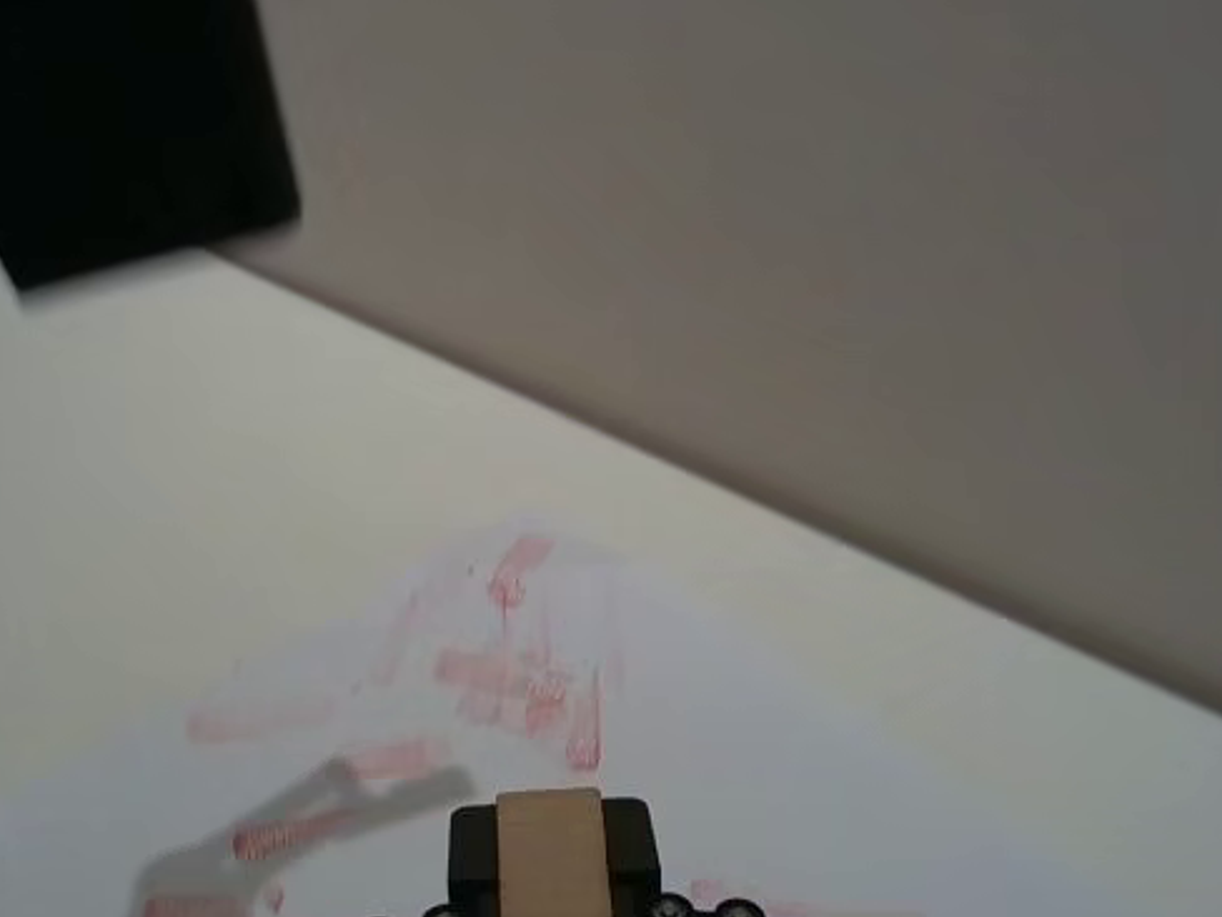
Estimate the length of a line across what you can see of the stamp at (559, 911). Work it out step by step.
Real size ≈ 1.7 cm
Edge pixels: (499, 916), (611, 908)
Apparent size = √((611 − 499)² + (916 − 908)²) = 112 px
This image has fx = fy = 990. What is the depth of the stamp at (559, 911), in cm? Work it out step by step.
Depth = focal length × real size / apparent size = 990 × 1.7 / 112 = 15.0 cm
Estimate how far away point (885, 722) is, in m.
0.275
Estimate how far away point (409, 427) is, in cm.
39.3
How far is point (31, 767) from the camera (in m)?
0.288
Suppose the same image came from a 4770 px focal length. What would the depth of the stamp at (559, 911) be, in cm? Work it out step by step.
Depth = focal length × real size / apparent size = 4770 × 1.7 / 112 = 72.4 cm
